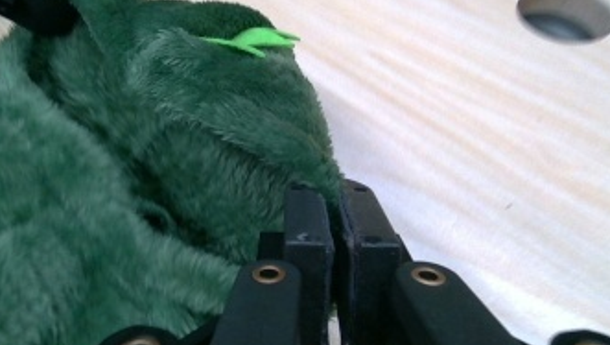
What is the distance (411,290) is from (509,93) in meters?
0.169

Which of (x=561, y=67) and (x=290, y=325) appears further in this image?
(x=561, y=67)

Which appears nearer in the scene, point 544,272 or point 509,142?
point 544,272

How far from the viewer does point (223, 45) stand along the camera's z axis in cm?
11.1

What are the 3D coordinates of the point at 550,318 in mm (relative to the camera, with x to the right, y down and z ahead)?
(88, 52, 146)

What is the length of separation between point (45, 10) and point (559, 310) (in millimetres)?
206

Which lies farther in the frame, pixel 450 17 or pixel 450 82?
pixel 450 17

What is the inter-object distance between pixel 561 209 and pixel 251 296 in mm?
155

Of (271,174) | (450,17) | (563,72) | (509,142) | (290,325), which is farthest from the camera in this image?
(450,17)

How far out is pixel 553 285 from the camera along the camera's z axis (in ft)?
0.498

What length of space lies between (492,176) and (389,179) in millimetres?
44

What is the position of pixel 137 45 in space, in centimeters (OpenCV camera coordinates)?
(-4.8, -3.6, 11.3)

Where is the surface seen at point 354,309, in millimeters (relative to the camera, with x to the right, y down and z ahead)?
(9, 25, 74)

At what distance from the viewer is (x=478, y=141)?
0.614 ft

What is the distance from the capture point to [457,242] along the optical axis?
162 millimetres

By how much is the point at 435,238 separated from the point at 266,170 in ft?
0.307

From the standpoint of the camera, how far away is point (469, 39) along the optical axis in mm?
221

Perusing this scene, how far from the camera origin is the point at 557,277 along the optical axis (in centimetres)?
15.3

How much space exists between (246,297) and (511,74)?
0.644ft

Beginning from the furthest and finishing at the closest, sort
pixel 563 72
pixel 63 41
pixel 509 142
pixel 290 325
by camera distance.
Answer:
pixel 563 72 > pixel 509 142 > pixel 63 41 > pixel 290 325

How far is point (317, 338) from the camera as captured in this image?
0.074 meters

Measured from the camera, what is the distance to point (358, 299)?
74 mm

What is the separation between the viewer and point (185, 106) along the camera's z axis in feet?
0.320
